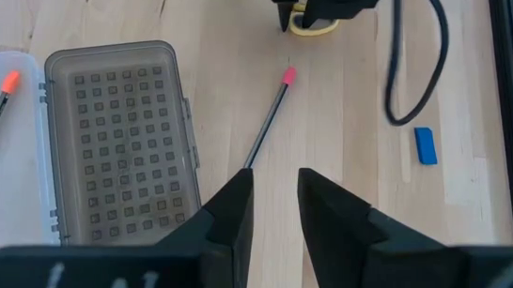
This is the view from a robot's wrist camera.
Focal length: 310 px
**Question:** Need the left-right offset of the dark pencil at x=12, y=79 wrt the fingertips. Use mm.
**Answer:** I'd say 256 millimeters to the left.

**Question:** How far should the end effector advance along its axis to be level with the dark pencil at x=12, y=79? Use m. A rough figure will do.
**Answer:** Around 0.22 meters forward.

